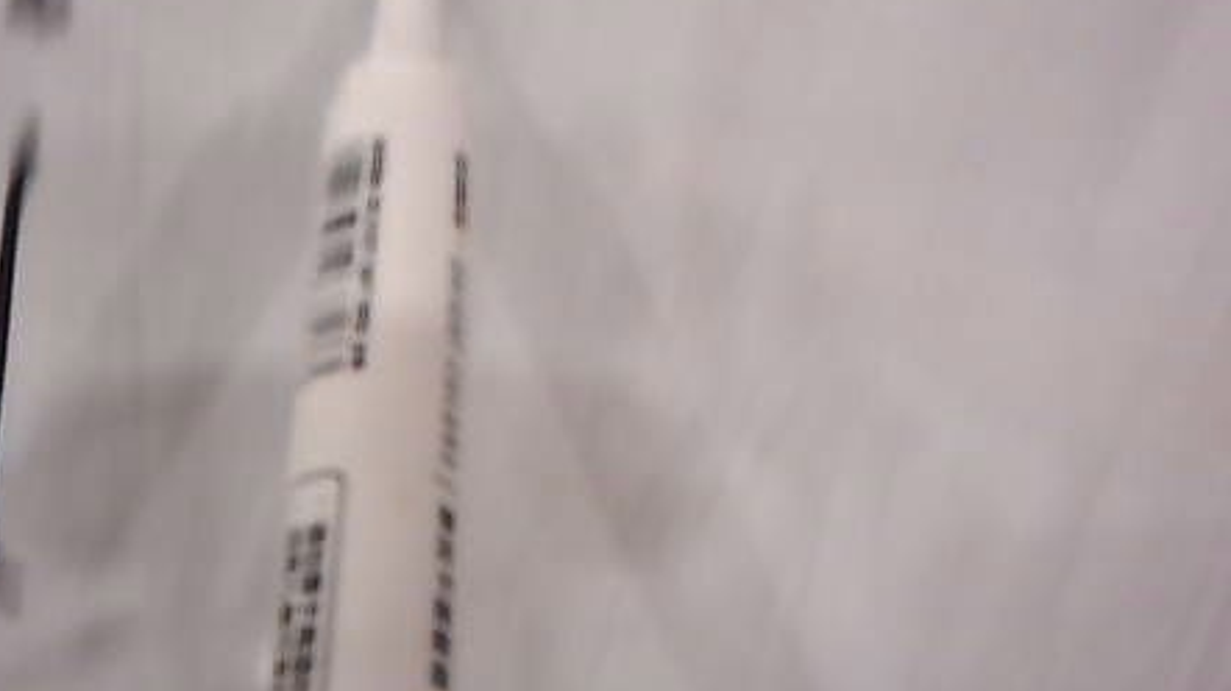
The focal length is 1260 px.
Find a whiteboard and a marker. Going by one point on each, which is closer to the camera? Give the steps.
Whiteboard: at (895, 307), depth: about 14.9 cm
Marker: at (371, 502), depth: about 9.1 cm
Depths: 9.1 < 14.9
Closer: marker
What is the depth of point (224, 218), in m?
0.146
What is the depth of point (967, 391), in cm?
15.3
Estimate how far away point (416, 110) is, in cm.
10.6
